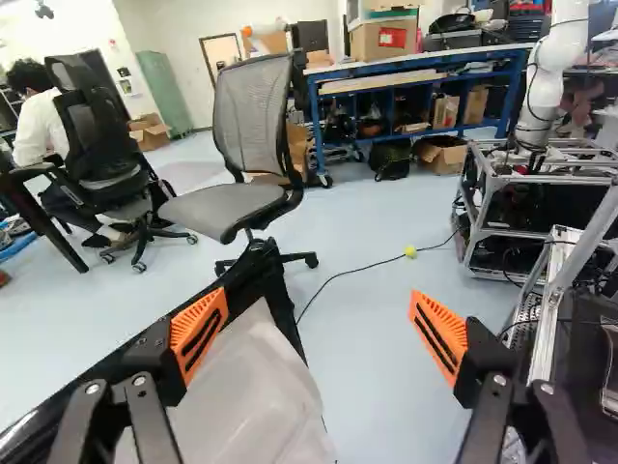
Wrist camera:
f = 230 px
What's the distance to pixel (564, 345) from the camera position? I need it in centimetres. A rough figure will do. 33 centimetres
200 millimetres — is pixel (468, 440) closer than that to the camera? Yes
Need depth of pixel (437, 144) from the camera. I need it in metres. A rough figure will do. 2.28 metres
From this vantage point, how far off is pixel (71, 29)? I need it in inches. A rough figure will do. 170 inches
